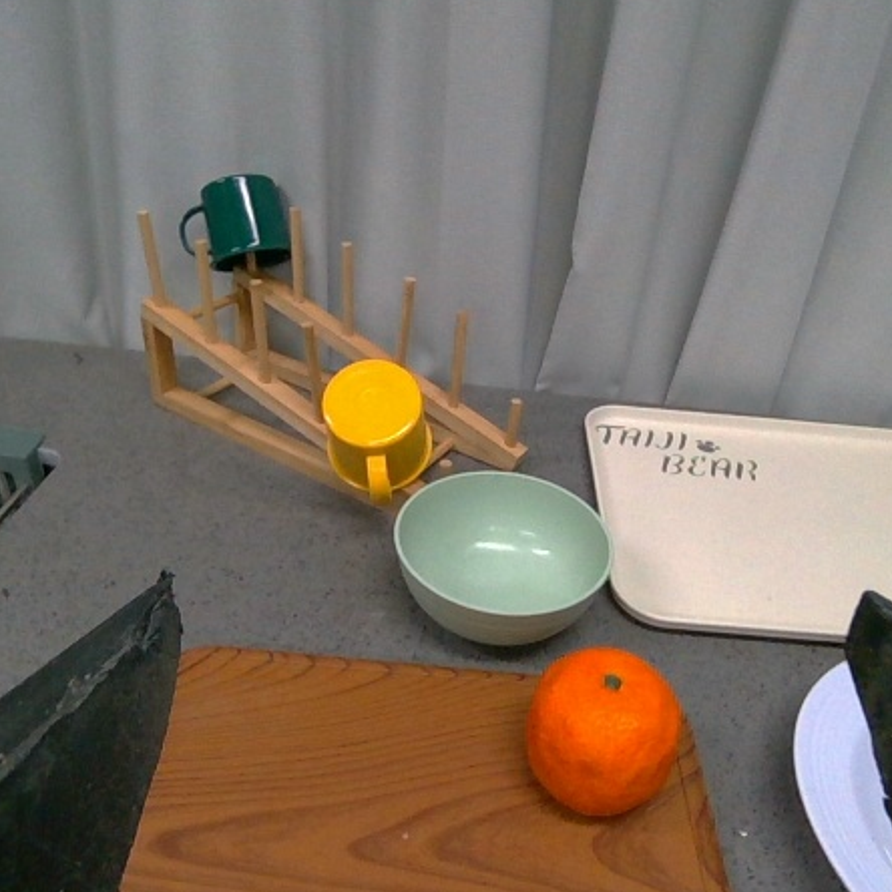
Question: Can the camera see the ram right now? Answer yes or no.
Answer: No.

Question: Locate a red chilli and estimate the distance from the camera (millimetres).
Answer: I can't see the red chilli here.

